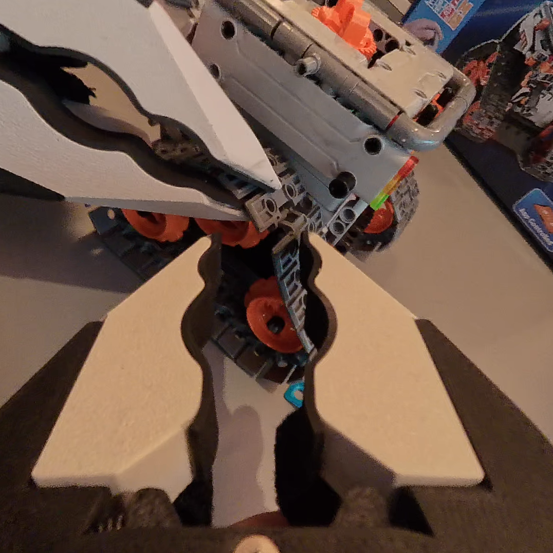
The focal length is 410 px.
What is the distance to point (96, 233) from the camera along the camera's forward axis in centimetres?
19.6

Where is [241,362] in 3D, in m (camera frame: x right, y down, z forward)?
(-0.017, 0.039, 0.190)

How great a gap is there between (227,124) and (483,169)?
13.61 inches

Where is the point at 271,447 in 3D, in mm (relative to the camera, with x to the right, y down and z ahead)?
(-3, 73, 177)

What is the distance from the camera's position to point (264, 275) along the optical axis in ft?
0.590

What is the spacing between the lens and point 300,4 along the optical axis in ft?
0.500

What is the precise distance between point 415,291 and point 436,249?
0.182 feet

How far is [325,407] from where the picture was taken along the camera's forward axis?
0.242ft

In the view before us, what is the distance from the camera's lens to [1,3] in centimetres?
10.1

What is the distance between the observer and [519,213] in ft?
1.245

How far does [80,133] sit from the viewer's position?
125 millimetres

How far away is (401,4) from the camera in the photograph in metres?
0.631

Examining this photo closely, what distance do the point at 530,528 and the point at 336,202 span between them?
0.392 feet
